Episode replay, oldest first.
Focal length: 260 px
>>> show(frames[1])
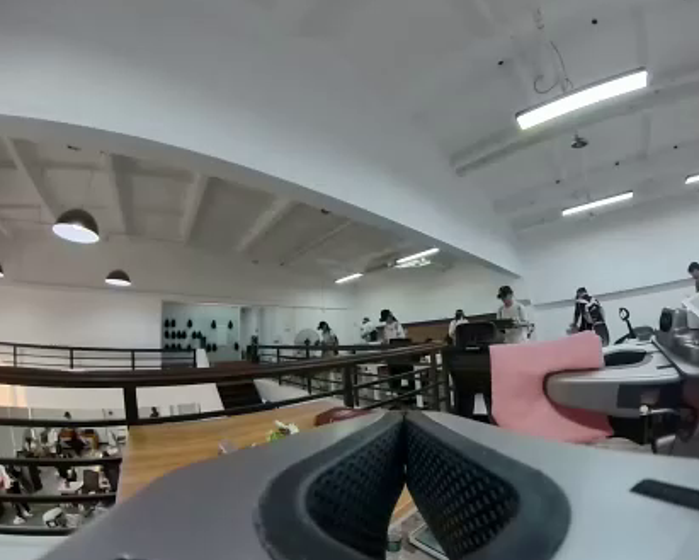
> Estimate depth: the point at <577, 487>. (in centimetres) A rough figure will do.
It's 3 cm away.
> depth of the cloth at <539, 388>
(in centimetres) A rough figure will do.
16 cm from the camera.
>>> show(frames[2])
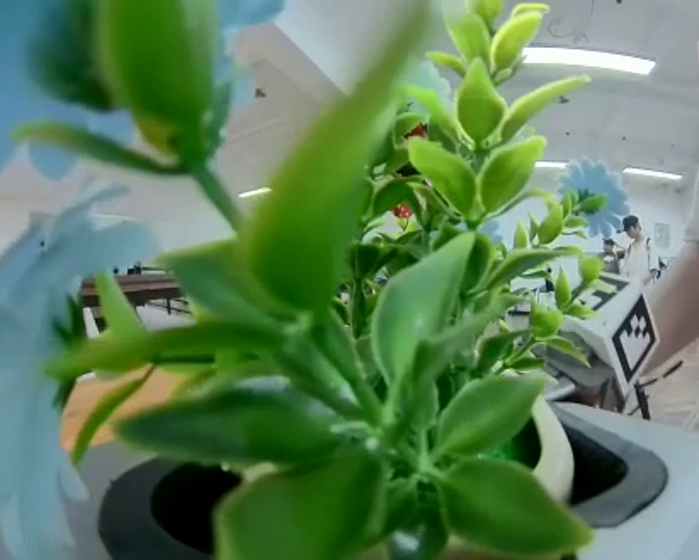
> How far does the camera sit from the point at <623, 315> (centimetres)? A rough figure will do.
It's about 11 cm away.
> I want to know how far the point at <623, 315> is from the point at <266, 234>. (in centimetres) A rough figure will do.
That's roughly 20 cm.
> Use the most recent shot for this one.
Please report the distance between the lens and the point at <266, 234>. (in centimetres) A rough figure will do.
7 cm.
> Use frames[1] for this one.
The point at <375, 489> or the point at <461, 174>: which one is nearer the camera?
The point at <375, 489>, I think.
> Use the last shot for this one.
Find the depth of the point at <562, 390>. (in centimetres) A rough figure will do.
About 12 cm from the camera.
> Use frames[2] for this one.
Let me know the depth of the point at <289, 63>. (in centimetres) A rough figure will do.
115 cm, roughly.
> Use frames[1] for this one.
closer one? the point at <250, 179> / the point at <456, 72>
That's the point at <250, 179>.
